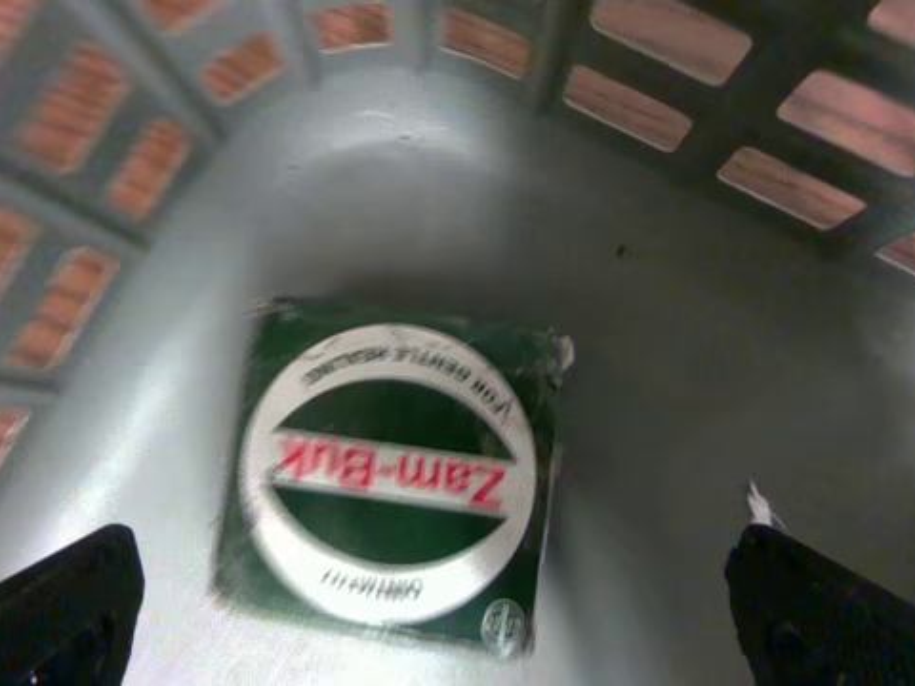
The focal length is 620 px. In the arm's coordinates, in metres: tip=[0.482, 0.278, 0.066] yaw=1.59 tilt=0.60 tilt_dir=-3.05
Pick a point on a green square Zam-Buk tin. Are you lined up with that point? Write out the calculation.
Green square Zam-Buk tin: pixel (387, 475)
Where the gripper would land if lowered vertically: (428, 543)
Offset right in the picture: about -0.007 m
Offset up in the picture: about 0.012 m
Picture right, in the arm's axes = (cos(yaw), sin(yaw)) = (cos(1.59), sin(1.59)) = (-0.019, 1.000)
Picture up, in the arm's axes = (-sin(yaw), cos(yaw)) = (-1.000, -0.019)
Move = offset right * picture right + offset up * picture up = -0.007 * (-0.019, 1.000) + 0.012 * (-1.000, -0.019) = (-0.012, -0.007) m
Target = tip + move = (0.482, 0.278) + (-0.012, -0.007) = (0.470, 0.271) m
Distance to move = sqrt((-0.012)^2 + (-0.007)^2) = 0.014 m
Lined up (within 0.02 m)? 0.014 < 0.02, so yes
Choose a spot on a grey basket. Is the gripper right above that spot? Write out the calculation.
Grey basket: pixel (168, 404)
Where the gripper would land if lowered vertically: (428, 543)
Offset right in the picture: about -0.059 m
Offset up in the picture: about 0.026 m
Picture right, in the arm's axes = (cos(yaw), sin(yaw)) = (cos(1.59), sin(1.59)) = (-0.019, 1.000)
Picture up, in the arm's axes = (-sin(yaw), cos(yaw)) = (-1.000, -0.019)
Move = offset right * picture right + offset up * picture up = -0.059 * (-0.019, 1.000) + 0.026 * (-1.000, -0.019) = (-0.025, -0.059) m
Target = tip + move = (0.482, 0.278) + (-0.025, -0.059) = (0.457, 0.219) m
Distance to move = sqrt((-0.025)^2 + (-0.059)^2) = 0.064 m
Lined up (within 0.02 m)? 0.064 >= 0.02, so no
